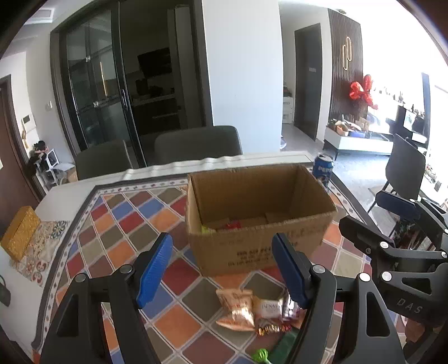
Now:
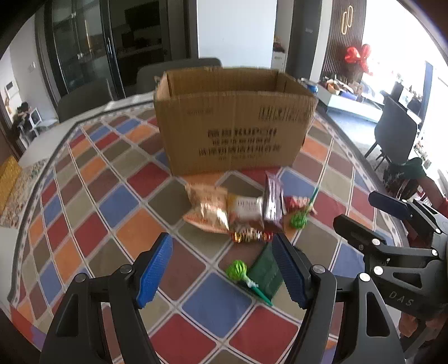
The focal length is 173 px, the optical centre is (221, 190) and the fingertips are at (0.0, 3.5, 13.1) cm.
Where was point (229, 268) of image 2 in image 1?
[254, 355]
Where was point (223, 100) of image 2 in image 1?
[253, 232]
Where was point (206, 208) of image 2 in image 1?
[236, 314]
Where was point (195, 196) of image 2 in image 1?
[227, 303]
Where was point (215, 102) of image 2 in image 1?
[245, 235]
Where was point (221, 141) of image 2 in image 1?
[248, 256]
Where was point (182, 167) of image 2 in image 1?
[212, 272]
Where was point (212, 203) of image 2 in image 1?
[241, 308]
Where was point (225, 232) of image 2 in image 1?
[251, 329]
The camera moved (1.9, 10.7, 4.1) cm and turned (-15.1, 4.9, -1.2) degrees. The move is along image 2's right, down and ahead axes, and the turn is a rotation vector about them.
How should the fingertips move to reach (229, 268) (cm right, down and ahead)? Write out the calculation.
Same point in image 1: (254, 355)
Lens distortion: too large to triangulate
Depth by eye ≈ 19.1 cm
Right of the camera ≈ 0.9 cm
Down from the camera ≈ 9.3 cm
From the fingertips = (right, down, depth) - fingertips = (0.9, 9.3, 19.1) - (0.0, 3.5, 13.1) = (0.9, 5.8, 6.0) cm
Between the fingers? no
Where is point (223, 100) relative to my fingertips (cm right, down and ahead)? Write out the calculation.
Same point in image 1: (253, 232)
Lens distortion: too large to triangulate
Depth by eye ≈ 19.0 cm
Right of the camera ≈ 0.2 cm
Down from the camera ≈ -11.1 cm
From the fingertips = (right, down, depth) - fingertips = (0.2, -11.1, 19.0) - (0.0, 3.5, 13.1) = (0.2, -14.6, 5.9) cm
Between the fingers? no
